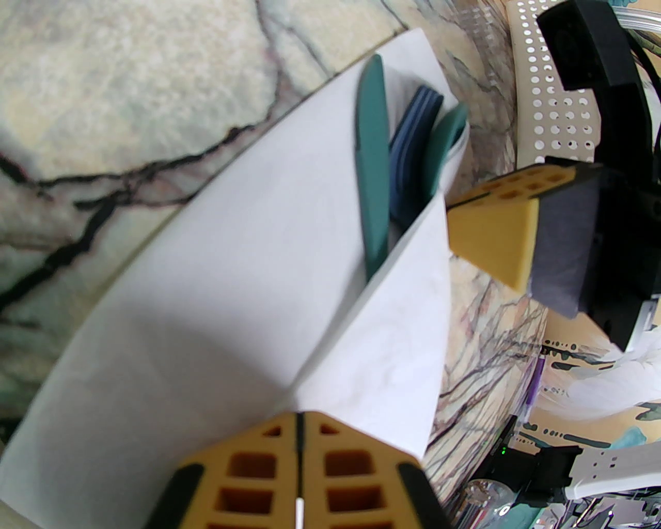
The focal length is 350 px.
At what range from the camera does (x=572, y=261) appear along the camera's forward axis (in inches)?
3.79

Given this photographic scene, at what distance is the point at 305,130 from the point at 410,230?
0.046 m

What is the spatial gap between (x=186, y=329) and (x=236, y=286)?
1.5 centimetres

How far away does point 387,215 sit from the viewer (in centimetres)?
10.5

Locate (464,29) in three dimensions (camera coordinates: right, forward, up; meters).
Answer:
(0.102, 0.159, 0.139)

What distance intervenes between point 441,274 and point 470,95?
0.375ft

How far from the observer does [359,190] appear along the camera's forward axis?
10.0 cm

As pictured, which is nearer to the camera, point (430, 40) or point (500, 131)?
point (430, 40)

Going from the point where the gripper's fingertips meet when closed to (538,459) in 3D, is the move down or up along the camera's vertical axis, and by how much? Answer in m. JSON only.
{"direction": "down", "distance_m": 0.229}

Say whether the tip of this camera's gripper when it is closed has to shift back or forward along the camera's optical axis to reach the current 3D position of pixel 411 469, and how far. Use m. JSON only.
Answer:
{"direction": "back", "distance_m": 0.034}

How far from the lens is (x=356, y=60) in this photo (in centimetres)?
9.7

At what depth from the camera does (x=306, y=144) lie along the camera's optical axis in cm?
8.6

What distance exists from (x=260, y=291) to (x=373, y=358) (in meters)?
0.047

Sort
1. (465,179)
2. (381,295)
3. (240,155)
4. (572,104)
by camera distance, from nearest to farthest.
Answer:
(240,155)
(381,295)
(465,179)
(572,104)

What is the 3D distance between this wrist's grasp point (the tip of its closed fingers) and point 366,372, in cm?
3.0

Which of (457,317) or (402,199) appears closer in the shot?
(402,199)

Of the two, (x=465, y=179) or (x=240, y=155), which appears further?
(x=465, y=179)

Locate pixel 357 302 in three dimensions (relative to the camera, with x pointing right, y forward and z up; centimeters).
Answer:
(1.7, 10.0, -1.4)

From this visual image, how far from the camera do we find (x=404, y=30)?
0.114 meters

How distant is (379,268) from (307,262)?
27mm

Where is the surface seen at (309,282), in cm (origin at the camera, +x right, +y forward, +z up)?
(0.2, 9.1, -0.8)

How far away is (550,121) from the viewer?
0.667 ft

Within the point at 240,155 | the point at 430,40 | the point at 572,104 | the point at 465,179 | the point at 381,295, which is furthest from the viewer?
the point at 572,104

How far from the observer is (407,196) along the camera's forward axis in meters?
0.110

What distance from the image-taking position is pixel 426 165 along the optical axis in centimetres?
10.9

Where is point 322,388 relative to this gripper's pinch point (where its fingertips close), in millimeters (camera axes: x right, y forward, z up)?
(12, 4, 6)
